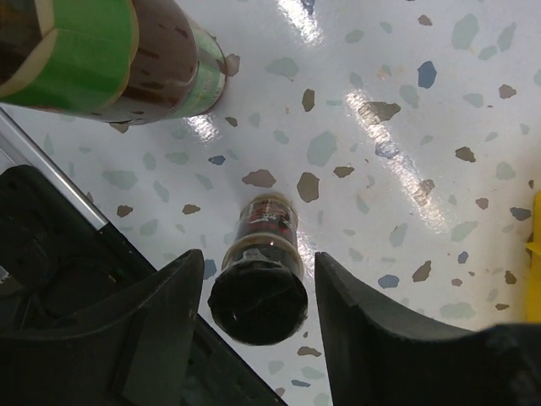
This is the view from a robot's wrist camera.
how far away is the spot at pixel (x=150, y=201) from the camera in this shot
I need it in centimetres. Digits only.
23.4
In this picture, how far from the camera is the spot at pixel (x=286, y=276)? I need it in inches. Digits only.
5.2
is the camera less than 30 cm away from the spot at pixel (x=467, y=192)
yes
